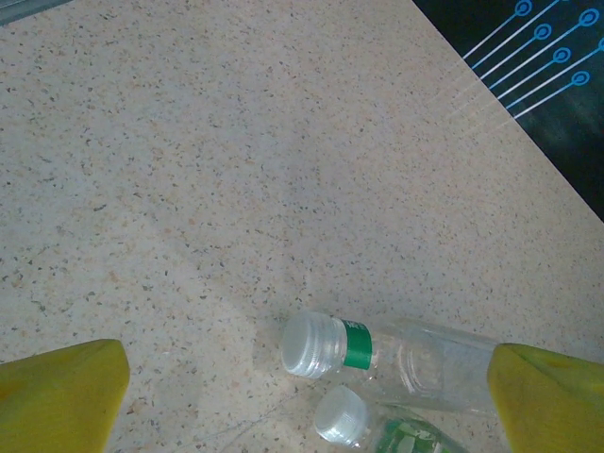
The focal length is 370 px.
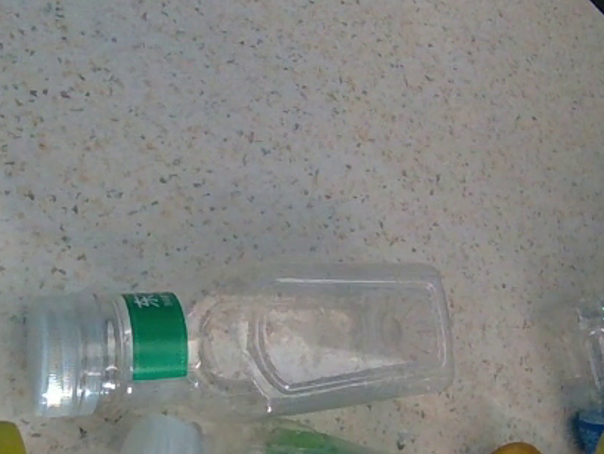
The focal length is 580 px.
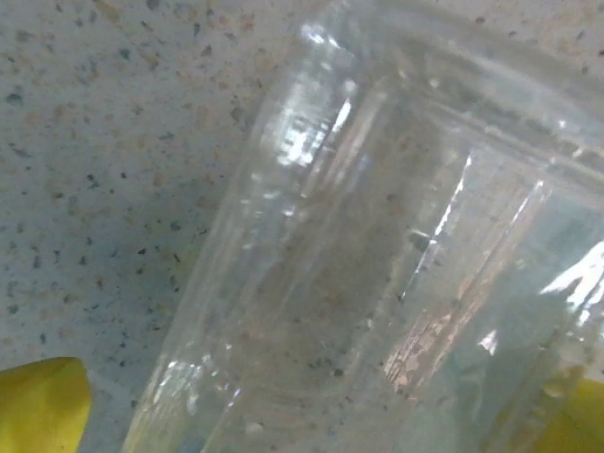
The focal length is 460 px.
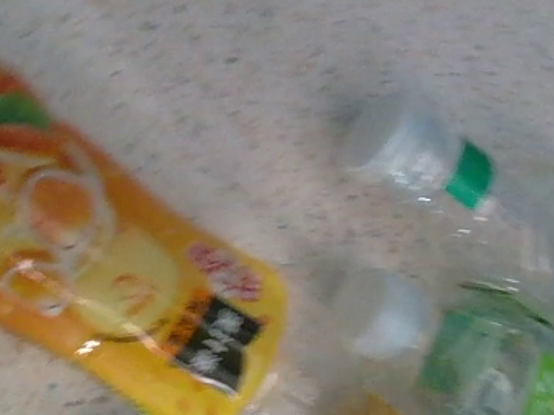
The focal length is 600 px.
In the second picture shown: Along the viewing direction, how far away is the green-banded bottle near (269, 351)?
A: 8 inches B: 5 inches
A
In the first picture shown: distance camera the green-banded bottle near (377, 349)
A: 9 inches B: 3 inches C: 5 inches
A
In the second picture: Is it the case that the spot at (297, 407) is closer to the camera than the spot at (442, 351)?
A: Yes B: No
A
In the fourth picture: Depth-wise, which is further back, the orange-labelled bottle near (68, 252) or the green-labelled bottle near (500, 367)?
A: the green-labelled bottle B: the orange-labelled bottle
A
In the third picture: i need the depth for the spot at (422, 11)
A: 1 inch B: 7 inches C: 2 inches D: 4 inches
D
